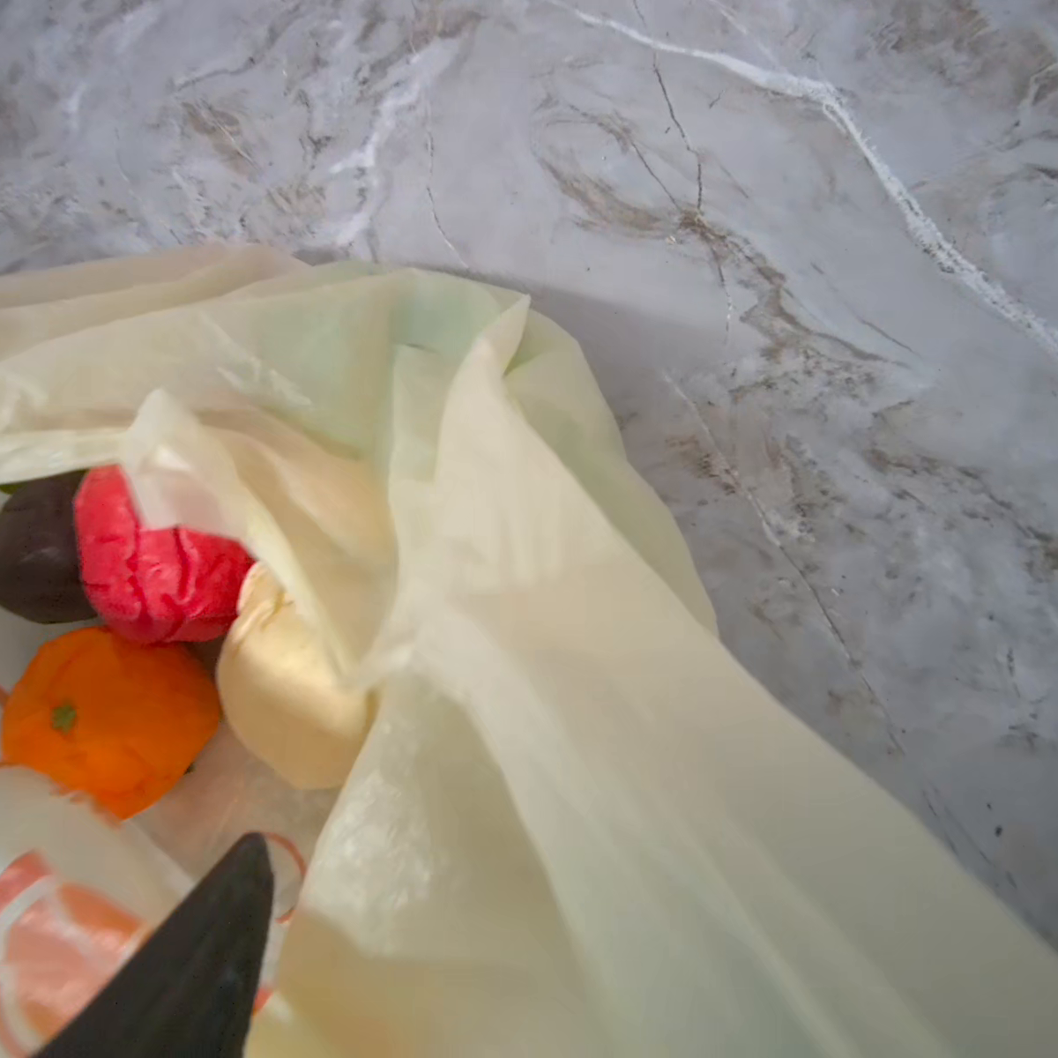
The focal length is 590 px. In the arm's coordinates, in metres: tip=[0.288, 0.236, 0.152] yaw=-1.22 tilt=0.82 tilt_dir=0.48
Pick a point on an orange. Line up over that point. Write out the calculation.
Orange: pixel (110, 716)
Going straight down, the gripper lands at: (541, 803)
Offset right in the image ≈ -0.144 m
Offset up in the image ≈ 0.026 m
Image right, in the arm's axes = (cos(yaw), sin(yaw)) = (cos(-1.22), sin(-1.22)) = (0.344, -0.939)
Image up, in the arm's axes = (-sin(yaw), cos(yaw)) = (0.939, 0.344)
Move = offset right · image right + offset up · image up = -0.144 · (0.344, -0.939) + 0.026 · (0.939, 0.344) = (-0.025, 0.144) m
New position = tip + move = (0.288, 0.236) + (-0.025, 0.144) = (0.263, 0.380) m
Distance to move = √((-0.025)² + 0.144²) = 0.146 m
Lined up already (within 0.02 m)? 0.146 ≥ 0.02, so no
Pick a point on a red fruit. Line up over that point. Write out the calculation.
Red fruit: pixel (156, 567)
Going straight down, the gripper lands at: (541, 803)
Offset right in the image ≈ -0.124 m
Offset up in the image ≈ 0.070 m
Image right, in the arm's axes = (cos(yaw), sin(yaw)) = (cos(-1.22), sin(-1.22)) = (0.344, -0.939)
Image up, in the arm's axes = (-sin(yaw), cos(yaw)) = (0.939, 0.344)
Move = offset right · image right + offset up · image up = -0.124 · (0.344, -0.939) + 0.070 · (0.939, 0.344) = (0.023, 0.141) m
New position = tip + move = (0.288, 0.236) + (0.023, 0.141) = (0.311, 0.377) m
Distance to move = √(0.023² + 0.141²) = 0.143 m
Lined up already (within 0.02 m)? 0.143 ≥ 0.02, so no
